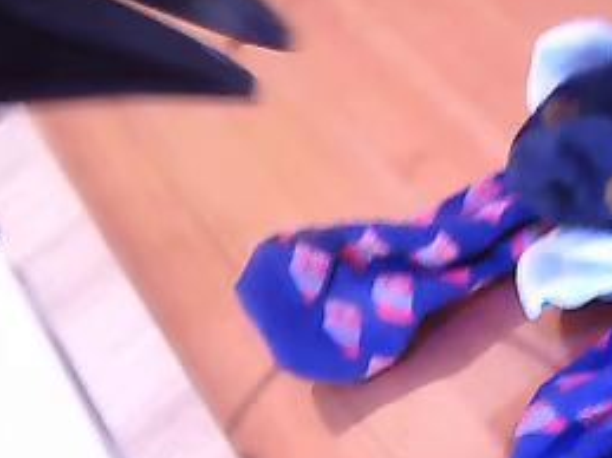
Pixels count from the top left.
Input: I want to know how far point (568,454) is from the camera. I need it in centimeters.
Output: 35.1 centimeters
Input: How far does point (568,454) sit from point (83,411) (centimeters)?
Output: 23.0 centimeters
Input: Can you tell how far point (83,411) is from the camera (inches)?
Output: 19.2 inches
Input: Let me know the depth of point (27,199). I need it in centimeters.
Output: 63.0 centimeters
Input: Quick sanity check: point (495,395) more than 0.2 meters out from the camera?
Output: yes
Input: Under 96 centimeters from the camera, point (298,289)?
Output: yes
